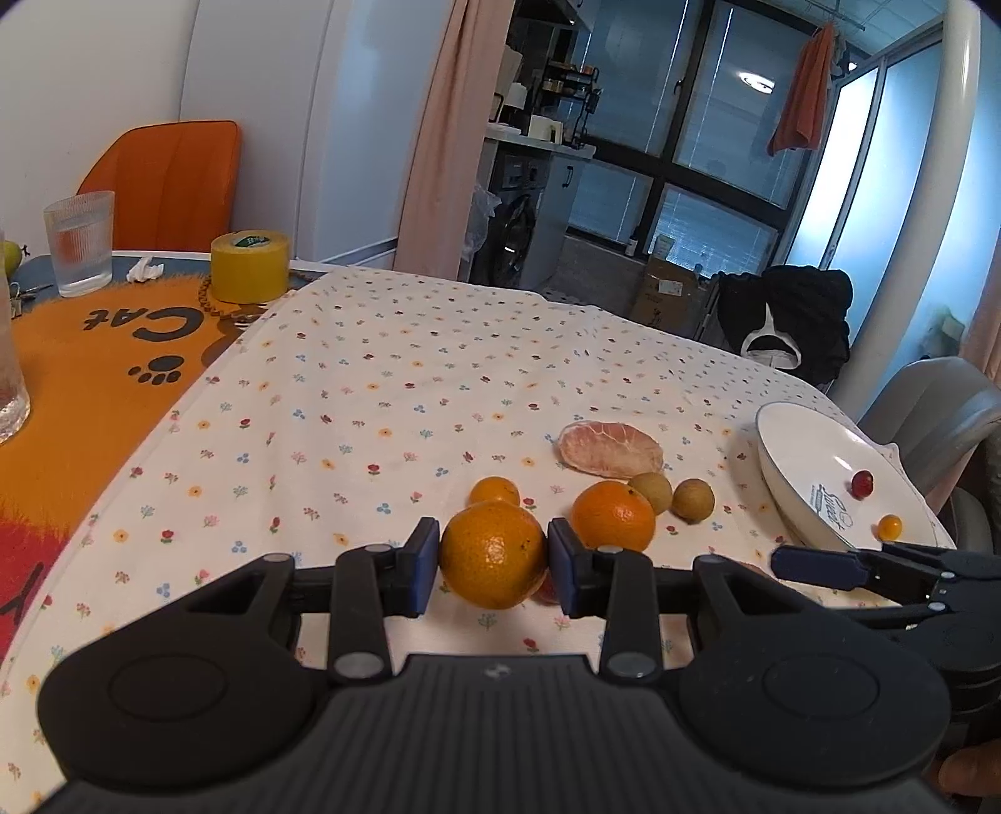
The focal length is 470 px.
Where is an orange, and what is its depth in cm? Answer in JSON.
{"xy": [493, 555], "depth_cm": 13.5}
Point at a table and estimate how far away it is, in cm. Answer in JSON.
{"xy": [388, 389], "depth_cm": 30.9}
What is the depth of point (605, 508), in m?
0.219
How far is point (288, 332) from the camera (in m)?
0.305
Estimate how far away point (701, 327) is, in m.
1.299
